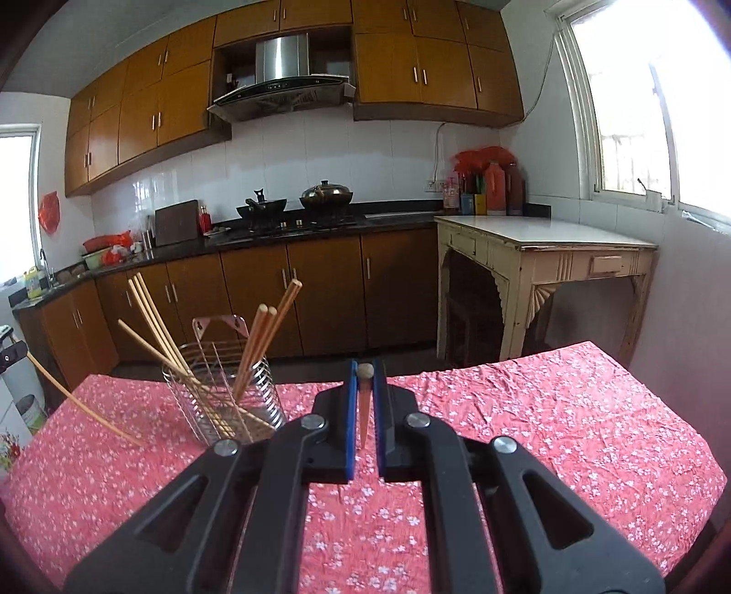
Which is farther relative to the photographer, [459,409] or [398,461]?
[459,409]

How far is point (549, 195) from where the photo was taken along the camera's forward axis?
53.65 inches

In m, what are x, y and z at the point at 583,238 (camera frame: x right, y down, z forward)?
(0.690, -0.189, 0.673)

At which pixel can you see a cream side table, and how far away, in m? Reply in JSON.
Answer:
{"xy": [543, 261], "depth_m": 0.636}

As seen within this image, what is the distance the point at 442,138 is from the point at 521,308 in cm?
157.7

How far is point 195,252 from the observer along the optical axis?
1.32 metres

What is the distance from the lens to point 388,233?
4.533 feet

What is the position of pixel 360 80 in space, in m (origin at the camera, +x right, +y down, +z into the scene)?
(-0.023, -1.230, 1.241)

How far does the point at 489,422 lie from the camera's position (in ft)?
1.11

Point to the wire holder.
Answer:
[228, 392]

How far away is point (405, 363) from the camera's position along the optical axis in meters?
1.53

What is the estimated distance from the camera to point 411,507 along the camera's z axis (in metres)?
0.23

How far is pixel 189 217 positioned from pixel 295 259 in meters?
1.05

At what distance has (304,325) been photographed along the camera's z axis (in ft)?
4.98

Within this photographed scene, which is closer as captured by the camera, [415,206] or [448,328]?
[448,328]

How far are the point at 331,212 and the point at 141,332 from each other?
1504 mm

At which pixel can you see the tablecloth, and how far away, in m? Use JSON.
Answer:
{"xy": [547, 411], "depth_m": 0.335}

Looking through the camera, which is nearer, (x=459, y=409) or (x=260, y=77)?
(x=459, y=409)

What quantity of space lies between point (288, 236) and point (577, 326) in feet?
5.42

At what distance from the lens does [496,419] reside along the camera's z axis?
343 mm
